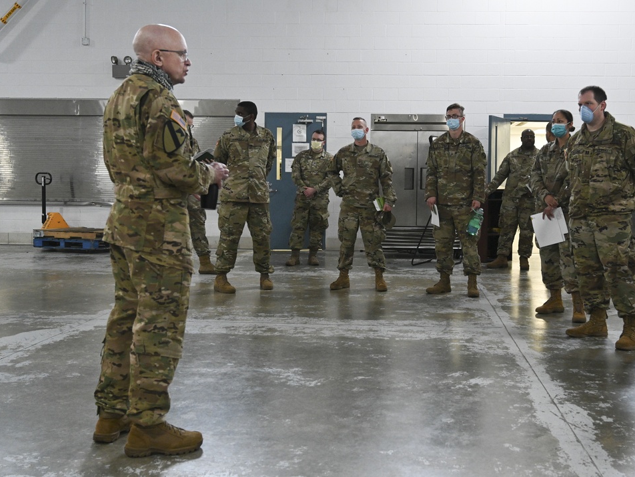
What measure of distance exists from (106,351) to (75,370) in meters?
1.05

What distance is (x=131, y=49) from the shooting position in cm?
1007

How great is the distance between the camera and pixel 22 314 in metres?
4.85

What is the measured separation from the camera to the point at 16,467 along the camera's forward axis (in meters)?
2.19

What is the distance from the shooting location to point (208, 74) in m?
10.0

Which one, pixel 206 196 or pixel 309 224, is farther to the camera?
pixel 309 224

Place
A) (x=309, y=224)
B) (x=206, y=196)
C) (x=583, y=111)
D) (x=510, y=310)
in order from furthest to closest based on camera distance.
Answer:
(x=309, y=224), (x=510, y=310), (x=583, y=111), (x=206, y=196)

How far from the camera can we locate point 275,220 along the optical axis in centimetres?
993

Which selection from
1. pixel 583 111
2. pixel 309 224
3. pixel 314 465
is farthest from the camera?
pixel 309 224

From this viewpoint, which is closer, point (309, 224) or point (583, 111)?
point (583, 111)

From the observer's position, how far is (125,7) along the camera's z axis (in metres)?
10.1

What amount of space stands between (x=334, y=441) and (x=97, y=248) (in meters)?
7.85

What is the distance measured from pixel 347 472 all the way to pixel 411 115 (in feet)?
26.0

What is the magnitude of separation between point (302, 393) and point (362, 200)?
3309 mm

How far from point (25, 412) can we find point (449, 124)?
4.33m

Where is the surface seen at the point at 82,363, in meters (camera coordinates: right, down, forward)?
(-1.31, 0.69, 3.50)

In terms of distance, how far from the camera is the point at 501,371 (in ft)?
11.2

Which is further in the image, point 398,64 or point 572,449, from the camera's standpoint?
point 398,64

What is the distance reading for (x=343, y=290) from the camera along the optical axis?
6.19 meters

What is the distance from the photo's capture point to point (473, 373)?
3368 mm

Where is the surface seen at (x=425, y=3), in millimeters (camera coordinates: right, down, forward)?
(1678, -3639, 9735)

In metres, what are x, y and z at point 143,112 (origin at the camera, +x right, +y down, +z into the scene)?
(-0.62, -0.45, 2.27)

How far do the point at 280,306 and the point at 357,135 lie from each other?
79.4 inches
